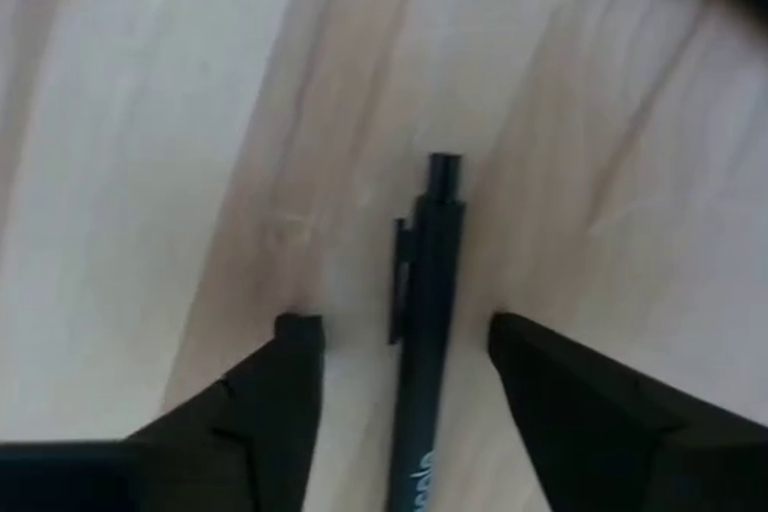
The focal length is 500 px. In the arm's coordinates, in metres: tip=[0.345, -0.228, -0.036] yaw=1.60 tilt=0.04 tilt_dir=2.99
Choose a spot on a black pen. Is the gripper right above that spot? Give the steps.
Black pen: at (424, 329)
Where the gripper would land: (409, 329)
Offset right in the picture: about -0.001 m
Offset up in the picture: about 0.016 m
Picture right, in the arm's axes = (cos(yaw), sin(yaw)) = (cos(1.60), sin(1.60)) = (-0.029, 1.000)
Picture up, in the arm's axes = (-sin(yaw), cos(yaw)) = (-1.000, -0.029)
Move = offset right * picture right + offset up * picture up = -0.001 * (-0.029, 1.000) + 0.016 * (-1.000, -0.029) = (-0.016, -0.001) m
New position = tip + move = (0.345, -0.228) + (-0.016, -0.001) = (0.329, -0.229) m
Length of the move = sqrt((-0.016)^2 + (-0.001)^2) = 0.016 m
Lined up (within 0.02 m)? 0.016 < 0.02, so yes
